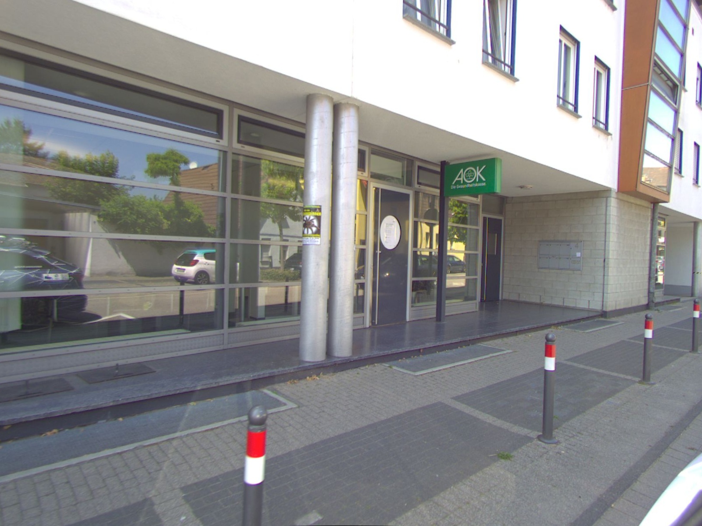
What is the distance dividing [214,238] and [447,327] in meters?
4.18

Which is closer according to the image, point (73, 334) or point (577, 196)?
point (73, 334)

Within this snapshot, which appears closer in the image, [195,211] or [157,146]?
[195,211]

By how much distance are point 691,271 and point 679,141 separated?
31.7 feet

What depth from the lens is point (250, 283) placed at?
6.32m

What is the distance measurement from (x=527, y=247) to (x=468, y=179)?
17.3 ft

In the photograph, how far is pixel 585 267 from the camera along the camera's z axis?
10789 millimetres

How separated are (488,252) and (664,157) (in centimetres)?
488

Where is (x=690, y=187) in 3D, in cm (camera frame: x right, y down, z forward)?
(1160, -249, 1506)

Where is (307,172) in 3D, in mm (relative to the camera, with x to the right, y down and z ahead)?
(-476, -968, 4784)

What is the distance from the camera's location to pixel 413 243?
27.2 feet

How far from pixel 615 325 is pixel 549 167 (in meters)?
3.53

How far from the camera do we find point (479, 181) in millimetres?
7383

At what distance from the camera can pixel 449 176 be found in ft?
25.6

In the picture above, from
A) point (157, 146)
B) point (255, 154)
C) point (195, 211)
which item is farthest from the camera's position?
point (157, 146)

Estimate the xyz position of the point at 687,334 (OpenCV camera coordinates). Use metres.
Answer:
(6.59, 1.34, 8.65)

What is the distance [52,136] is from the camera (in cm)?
591

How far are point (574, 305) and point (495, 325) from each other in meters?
4.52

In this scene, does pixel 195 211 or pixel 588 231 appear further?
pixel 588 231

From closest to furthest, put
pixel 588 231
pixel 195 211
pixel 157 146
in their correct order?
pixel 195 211 < pixel 157 146 < pixel 588 231

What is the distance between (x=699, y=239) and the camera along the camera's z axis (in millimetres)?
17952

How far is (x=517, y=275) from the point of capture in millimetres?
12110

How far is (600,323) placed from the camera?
30.2 feet
